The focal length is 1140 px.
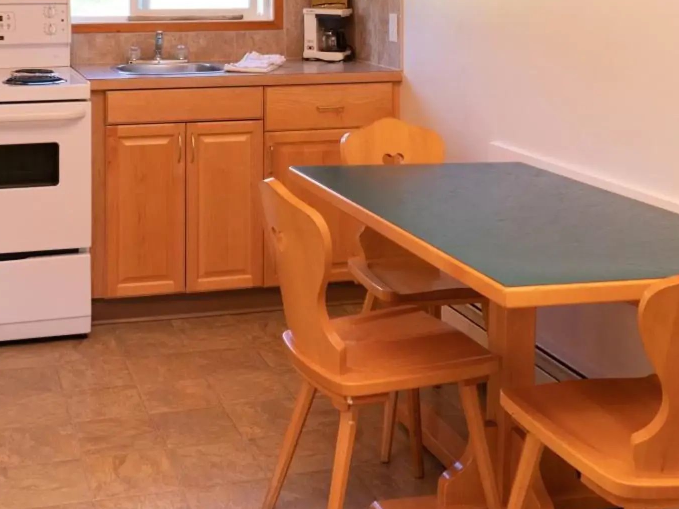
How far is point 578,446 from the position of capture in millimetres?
2085

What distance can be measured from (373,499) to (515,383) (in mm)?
508

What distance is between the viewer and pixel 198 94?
4.07 meters

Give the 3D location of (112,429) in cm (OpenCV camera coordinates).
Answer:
(-65, 50, 322)

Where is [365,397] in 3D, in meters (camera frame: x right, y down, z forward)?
(0.05, 0.30, 2.41)

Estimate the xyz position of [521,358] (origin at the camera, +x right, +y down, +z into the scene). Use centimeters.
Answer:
(40, 23, 262)

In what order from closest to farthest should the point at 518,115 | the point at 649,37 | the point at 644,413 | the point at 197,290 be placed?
the point at 644,413, the point at 649,37, the point at 518,115, the point at 197,290

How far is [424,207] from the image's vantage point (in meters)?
2.56

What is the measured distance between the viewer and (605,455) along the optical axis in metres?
2.05

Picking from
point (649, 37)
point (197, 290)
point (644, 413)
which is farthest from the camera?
point (197, 290)

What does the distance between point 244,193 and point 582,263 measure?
2221 millimetres

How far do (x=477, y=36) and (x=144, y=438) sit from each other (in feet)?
5.38

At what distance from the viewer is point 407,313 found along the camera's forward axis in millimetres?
2825

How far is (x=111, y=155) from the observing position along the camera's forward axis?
400 centimetres

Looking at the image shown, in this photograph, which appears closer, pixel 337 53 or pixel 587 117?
pixel 587 117

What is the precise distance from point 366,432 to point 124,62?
2015 mm

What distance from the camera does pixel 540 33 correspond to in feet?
10.7

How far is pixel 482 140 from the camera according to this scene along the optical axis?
3.69 metres

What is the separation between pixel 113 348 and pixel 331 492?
1.68 meters

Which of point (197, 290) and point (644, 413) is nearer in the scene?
point (644, 413)

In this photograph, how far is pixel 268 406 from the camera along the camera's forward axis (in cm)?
344

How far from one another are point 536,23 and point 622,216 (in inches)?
35.3

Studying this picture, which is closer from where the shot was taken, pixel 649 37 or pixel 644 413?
pixel 644 413
